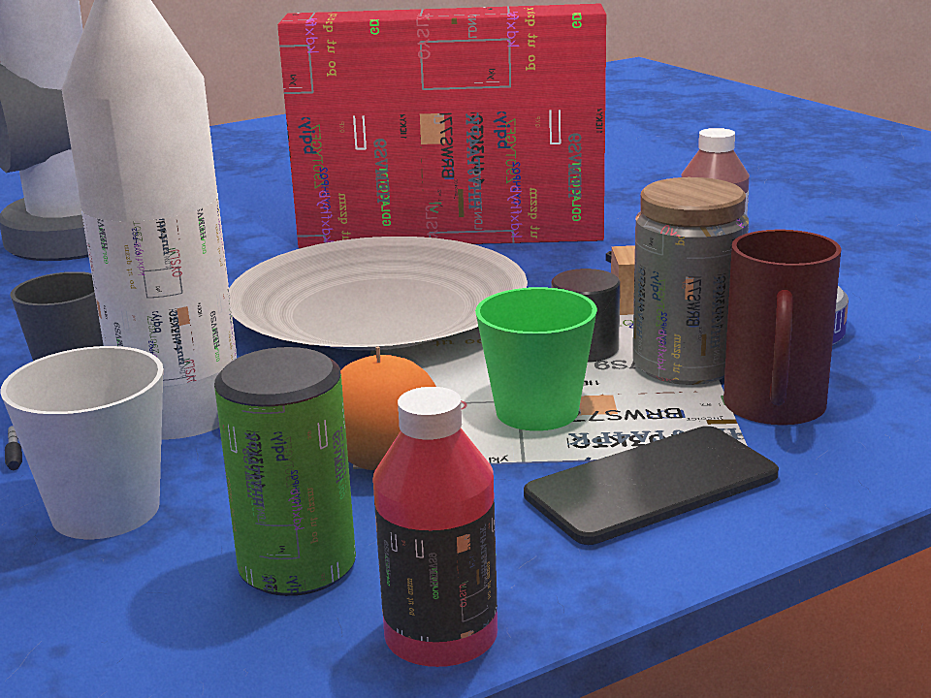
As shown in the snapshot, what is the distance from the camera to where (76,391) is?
78.5 cm

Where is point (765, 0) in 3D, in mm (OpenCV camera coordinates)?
(719, -836, 3054)

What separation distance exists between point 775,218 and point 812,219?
0.114ft

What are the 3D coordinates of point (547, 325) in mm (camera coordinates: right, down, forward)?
(57, -17, 886)

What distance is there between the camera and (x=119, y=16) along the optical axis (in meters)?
0.770

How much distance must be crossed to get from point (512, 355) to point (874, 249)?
1.578ft

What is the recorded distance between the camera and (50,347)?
90.6 centimetres

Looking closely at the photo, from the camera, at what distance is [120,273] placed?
81.6 centimetres

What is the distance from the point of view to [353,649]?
0.647m

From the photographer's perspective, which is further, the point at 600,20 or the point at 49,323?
the point at 600,20

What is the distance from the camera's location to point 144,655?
0.648m

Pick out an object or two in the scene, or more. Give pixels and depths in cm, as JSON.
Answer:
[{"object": "cup", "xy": [536, 360], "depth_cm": 82.1}]

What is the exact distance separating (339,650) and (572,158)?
634mm

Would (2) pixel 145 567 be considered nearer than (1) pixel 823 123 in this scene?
Yes

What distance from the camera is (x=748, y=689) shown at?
167.2cm

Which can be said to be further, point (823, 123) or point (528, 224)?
point (823, 123)

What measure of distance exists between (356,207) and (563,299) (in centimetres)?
36.8

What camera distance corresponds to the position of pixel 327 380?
0.656m
